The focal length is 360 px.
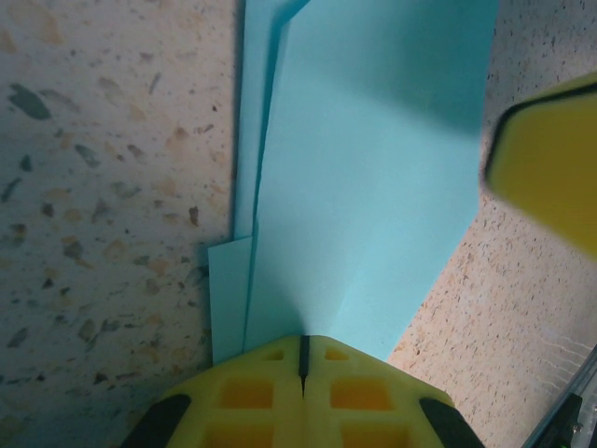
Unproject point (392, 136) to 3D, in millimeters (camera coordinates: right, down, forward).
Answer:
(26, -24, 100)

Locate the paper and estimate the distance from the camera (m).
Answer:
(373,168), 0.098 m

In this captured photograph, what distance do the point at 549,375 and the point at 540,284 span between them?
13.8cm

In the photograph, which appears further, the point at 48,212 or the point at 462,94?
the point at 462,94

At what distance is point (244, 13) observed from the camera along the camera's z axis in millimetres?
65

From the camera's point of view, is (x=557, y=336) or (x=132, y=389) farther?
(x=557, y=336)

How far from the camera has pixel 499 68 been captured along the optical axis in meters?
0.130

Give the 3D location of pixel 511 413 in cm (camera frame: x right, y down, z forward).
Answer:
(15.0, 13.3, 25.3)

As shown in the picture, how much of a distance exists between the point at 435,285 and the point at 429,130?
5.9cm

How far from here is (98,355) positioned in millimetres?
62

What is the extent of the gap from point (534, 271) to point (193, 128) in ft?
0.725

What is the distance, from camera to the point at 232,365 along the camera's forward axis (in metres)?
0.074

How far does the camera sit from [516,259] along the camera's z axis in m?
0.187

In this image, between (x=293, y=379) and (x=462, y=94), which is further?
(x=462, y=94)

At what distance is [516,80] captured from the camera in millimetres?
141

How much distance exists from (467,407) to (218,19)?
21.2cm

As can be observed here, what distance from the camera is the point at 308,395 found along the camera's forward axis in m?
0.063

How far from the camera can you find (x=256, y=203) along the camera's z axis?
0.076 metres
